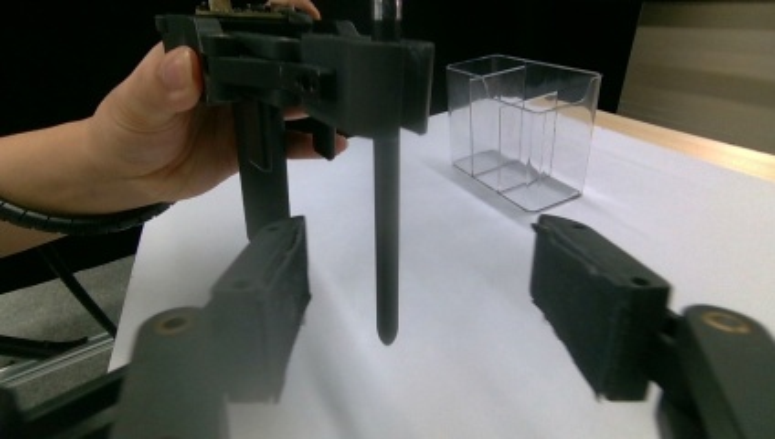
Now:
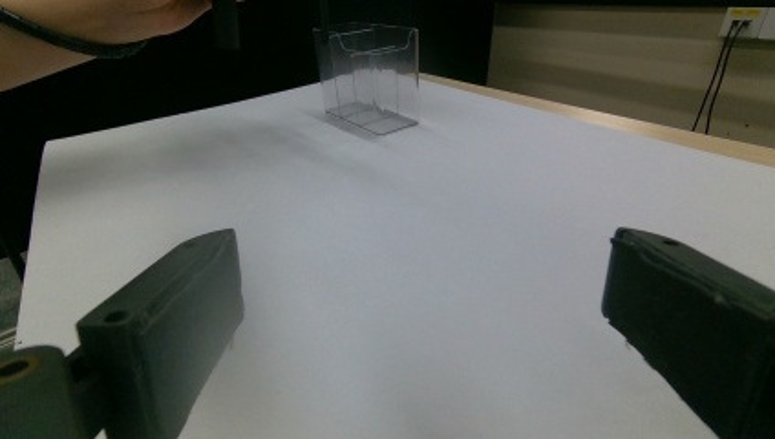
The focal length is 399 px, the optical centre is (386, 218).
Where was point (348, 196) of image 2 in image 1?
[499, 331]
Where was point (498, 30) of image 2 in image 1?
[642, 31]
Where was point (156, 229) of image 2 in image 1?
hidden
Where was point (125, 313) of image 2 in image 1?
on the gripper
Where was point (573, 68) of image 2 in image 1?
[744, 76]
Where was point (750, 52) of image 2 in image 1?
out of view
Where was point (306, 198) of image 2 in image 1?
[438, 324]
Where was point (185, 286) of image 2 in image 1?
on the gripper
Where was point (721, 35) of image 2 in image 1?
out of view
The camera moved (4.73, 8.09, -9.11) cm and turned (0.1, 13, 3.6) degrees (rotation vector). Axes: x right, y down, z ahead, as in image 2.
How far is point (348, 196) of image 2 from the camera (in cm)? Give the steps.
Match in image 1: (499, 331)
Lens distortion: small
Without the rotation = (499, 331) rotated by (-0.1, -13, -3.6) degrees = (412, 323)
Disparity in y = 323 - 196 = 127 px
Pixels from centre = 323 - 218 = 105 px
Depth = (focal length · move down - pixels from centre · move ahead) / disparity = (399 · 8.09 - 105 · (-9.11)) / 127 = (3227.91 - (-956.55)) / 127 = 4184.46 / 127 = 32.9 cm
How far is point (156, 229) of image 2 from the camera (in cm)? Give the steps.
Match in image 1: hidden, so can't triangulate
Estimated depth ≈ 31.0 cm
